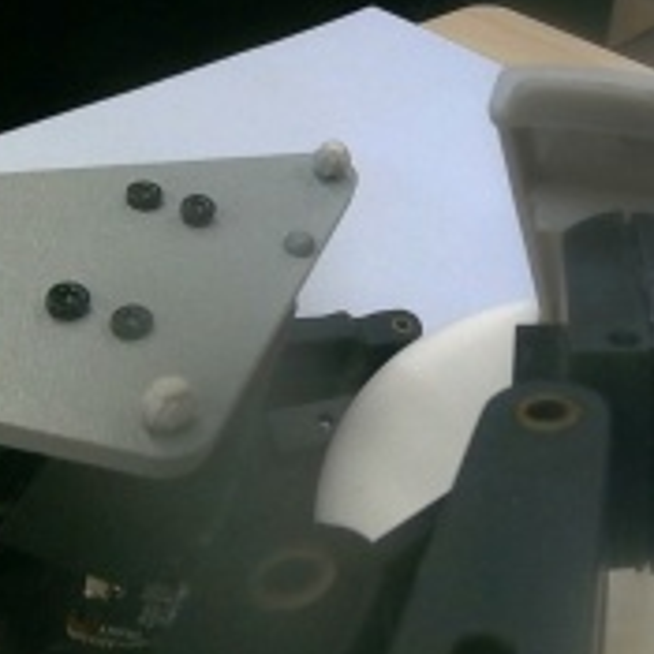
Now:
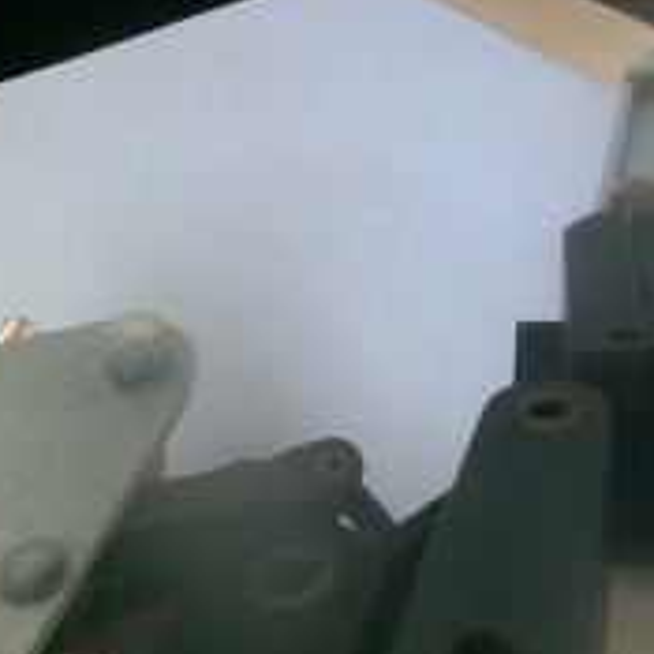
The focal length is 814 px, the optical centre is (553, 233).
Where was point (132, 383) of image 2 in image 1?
[336, 187]
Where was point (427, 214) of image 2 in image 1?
[448, 209]
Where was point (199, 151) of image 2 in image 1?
hidden
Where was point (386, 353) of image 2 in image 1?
[418, 313]
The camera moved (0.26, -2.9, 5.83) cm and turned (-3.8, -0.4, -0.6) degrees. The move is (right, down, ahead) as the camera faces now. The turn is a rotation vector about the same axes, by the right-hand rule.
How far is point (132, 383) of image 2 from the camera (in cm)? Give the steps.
Match in image 1: (336, 187)
Lens distortion: small
Without the rotation = (336, 187) rotated by (3.8, 0.4, 0.6) degrees = (342, 130)
Shift in y = 130 - 383 = -253 px
Pixels from centre = 130 - 233 = -103 px
Depth = (focal length * move down - pixels from centre * move ahead) / shift = (814 * (-2.9) - (-103) * 5.83) / (-253) = (-2360.6 - (-600.49)) / (-253) = -1760.11 / (-253) = 7.0 cm
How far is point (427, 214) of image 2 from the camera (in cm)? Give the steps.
Match in image 1: (448, 209)
Lens distortion: small
Without the rotation = (448, 209) rotated by (3.8, 0.4, 0.6) degrees = (454, 154)
Shift in y = 154 - 214 = -60 px
Pixels from centre = 154 - 233 = -79 px
Depth = (focal length * move down - pixels from centre * move ahead) / shift = (814 * (-2.9) - (-79) * 5.83) / (-60) = (-2360.6 - (-460.57)) / (-60) = -1900.03 / (-60) = 31.7 cm
